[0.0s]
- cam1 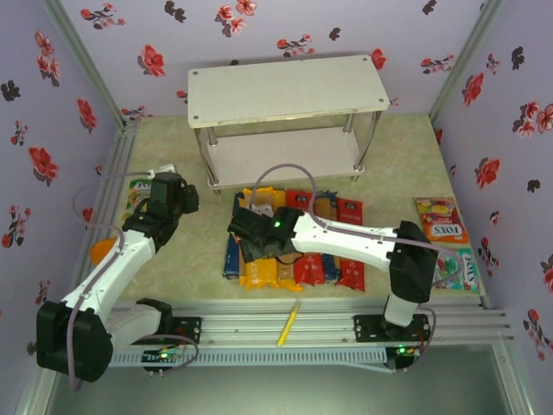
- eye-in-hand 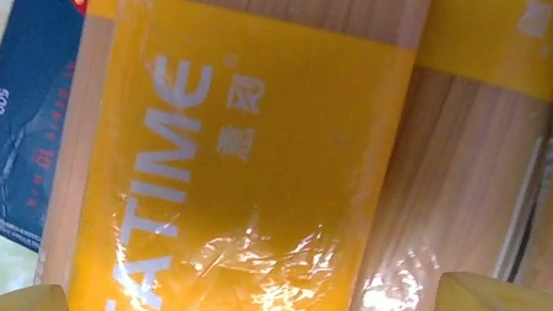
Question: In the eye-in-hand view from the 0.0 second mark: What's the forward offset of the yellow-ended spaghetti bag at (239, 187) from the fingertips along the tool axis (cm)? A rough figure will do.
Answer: Roughly 4 cm ahead of the tips.

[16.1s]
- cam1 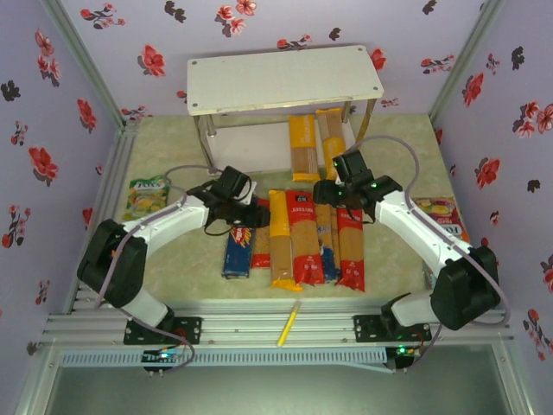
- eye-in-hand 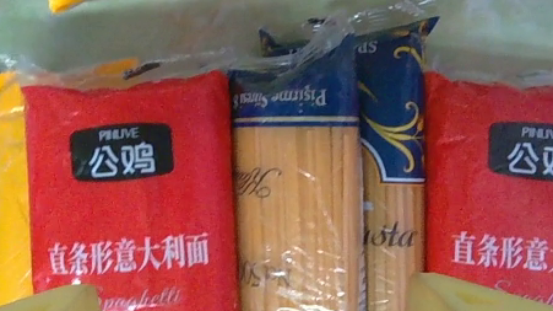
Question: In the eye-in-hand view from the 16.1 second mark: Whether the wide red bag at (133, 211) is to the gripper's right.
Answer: no

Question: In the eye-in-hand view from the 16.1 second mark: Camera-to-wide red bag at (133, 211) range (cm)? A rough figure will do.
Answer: Estimated at 18 cm.

